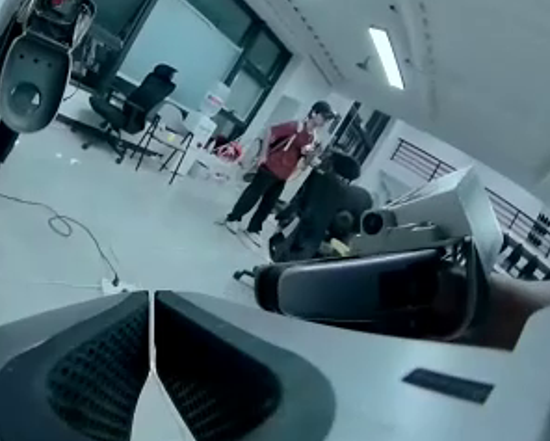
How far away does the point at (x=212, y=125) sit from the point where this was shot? About 145.8 inches.
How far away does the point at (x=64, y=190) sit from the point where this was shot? About 60.6 inches.
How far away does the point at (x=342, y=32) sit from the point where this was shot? About 151.5 inches.
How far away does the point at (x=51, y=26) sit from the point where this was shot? About 32.6 inches.
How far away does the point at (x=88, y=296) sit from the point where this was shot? About 43.0 inches.
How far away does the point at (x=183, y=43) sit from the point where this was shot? About 128.4 inches.
